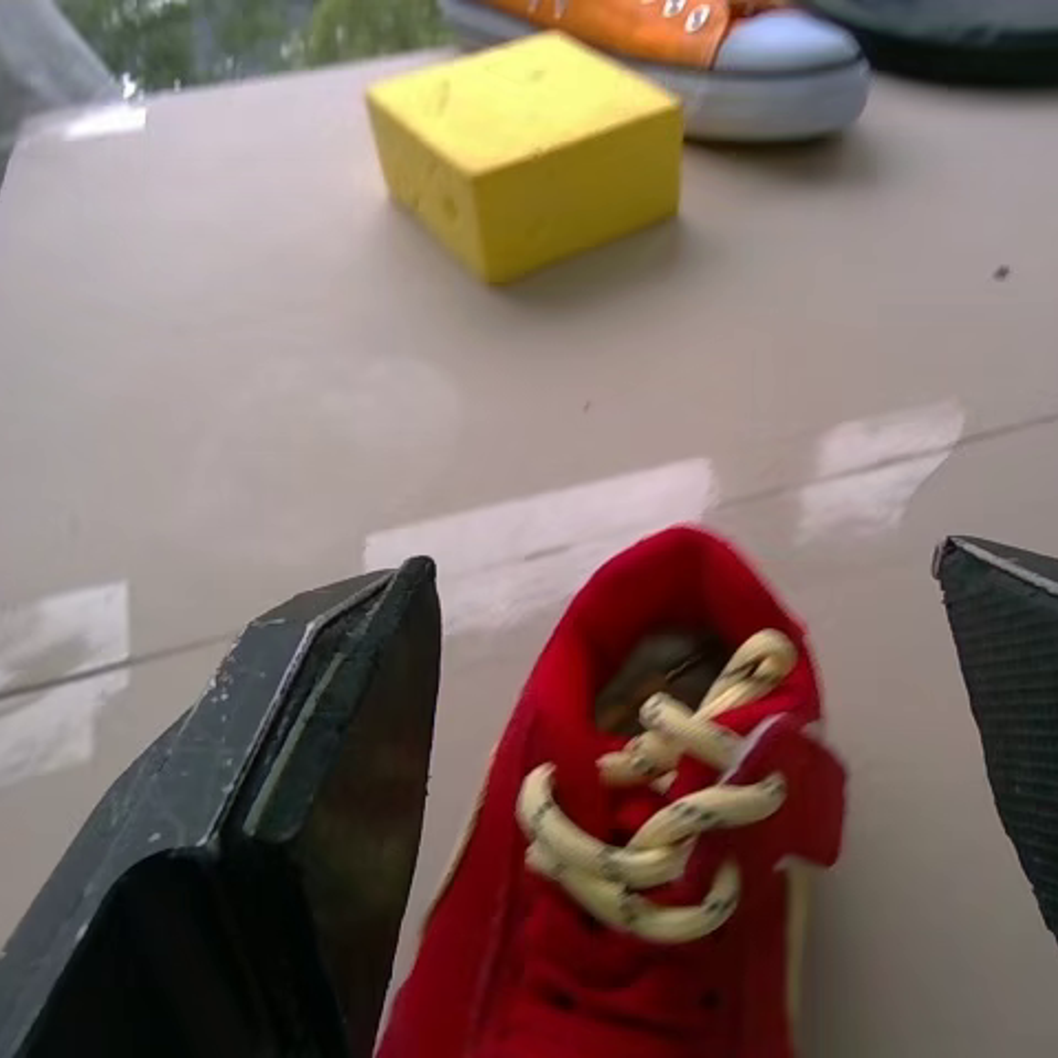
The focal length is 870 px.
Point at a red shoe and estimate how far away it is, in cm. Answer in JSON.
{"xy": [618, 913], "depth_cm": 14.0}
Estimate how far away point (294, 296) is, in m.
0.341
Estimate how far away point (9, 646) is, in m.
0.237
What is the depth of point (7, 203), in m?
0.418
